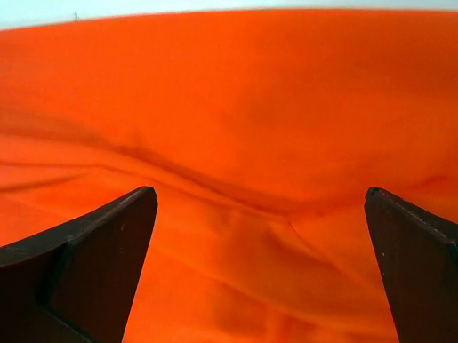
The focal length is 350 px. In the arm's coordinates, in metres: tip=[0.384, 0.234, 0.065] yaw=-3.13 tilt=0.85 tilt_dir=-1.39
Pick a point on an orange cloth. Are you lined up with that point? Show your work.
Orange cloth: at (262, 118)
Where the gripper would land if it went straight down: (279, 179)
Offset right in the picture: about -0.011 m
Offset up in the picture: about 0.036 m
Picture right, in the arm's axes = (cos(yaw), sin(yaw)) = (cos(-3.13), sin(-3.13)) = (-1.000, -0.012)
Picture up, in the arm's axes = (-sin(yaw), cos(yaw)) = (0.012, -1.000)
Move = offset right * picture right + offset up * picture up = -0.011 * (-1.000, -0.012) + 0.036 * (0.012, -1.000) = (0.011, -0.036) m
Goal = tip + move = (0.384, 0.234) + (0.011, -0.036) = (0.395, 0.198) m
Distance to move = sqrt(0.011^2 + (-0.036)^2) = 0.038 m
Lined up (within 0.02 m)? 0.038 >= 0.02, so no
